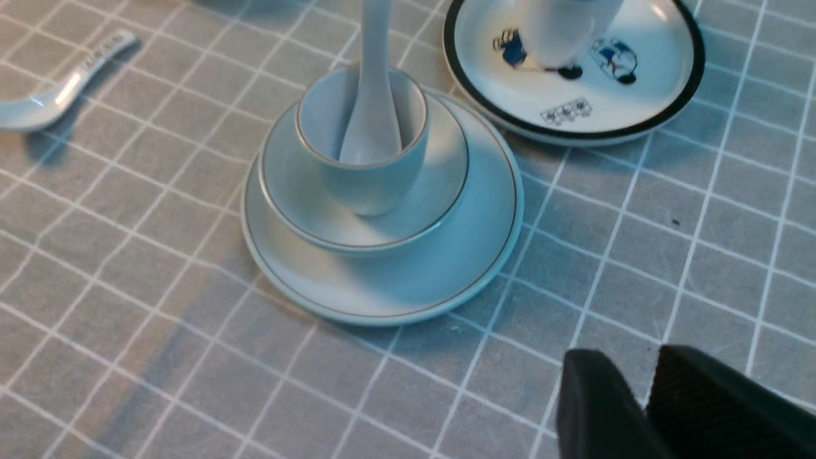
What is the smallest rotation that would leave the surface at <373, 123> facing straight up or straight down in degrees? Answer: 37
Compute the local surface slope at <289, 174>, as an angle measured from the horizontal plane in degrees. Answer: 41
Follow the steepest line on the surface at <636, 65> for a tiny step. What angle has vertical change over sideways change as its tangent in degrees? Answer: 5
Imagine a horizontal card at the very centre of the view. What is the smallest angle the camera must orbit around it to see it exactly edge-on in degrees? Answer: 61
